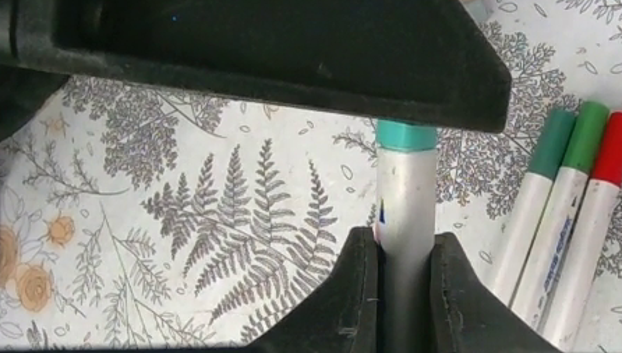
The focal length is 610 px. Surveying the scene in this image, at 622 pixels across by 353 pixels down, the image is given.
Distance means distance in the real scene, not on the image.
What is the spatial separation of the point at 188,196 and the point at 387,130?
0.23 meters

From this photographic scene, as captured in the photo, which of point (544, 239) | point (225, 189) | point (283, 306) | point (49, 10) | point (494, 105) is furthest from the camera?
point (225, 189)

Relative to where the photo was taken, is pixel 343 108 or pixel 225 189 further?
pixel 225 189

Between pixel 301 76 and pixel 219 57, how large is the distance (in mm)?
14

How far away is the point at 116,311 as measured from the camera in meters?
0.36

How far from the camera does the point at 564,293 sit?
0.24m

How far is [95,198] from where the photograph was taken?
38.3 centimetres

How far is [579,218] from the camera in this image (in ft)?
0.79

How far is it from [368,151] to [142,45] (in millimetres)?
202

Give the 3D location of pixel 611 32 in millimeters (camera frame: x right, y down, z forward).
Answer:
(132, -64, 248)

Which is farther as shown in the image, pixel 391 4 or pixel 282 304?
pixel 282 304

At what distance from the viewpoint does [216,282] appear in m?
0.33

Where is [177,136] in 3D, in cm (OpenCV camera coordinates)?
(-7.4, -2.3, 35.9)

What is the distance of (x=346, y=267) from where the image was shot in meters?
0.12

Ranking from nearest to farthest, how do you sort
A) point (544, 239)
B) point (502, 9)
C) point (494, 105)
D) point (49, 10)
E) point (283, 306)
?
point (49, 10), point (494, 105), point (544, 239), point (502, 9), point (283, 306)

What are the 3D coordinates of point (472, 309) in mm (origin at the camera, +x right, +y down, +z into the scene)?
(25, 21, 92)

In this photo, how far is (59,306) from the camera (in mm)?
386

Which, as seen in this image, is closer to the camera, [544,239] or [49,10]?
[49,10]

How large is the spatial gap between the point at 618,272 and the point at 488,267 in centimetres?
5.5

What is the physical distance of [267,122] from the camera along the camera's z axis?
33.1 centimetres

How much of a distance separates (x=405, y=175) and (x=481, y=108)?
0.084 ft

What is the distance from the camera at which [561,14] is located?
260mm

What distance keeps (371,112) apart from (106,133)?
1.005 feet
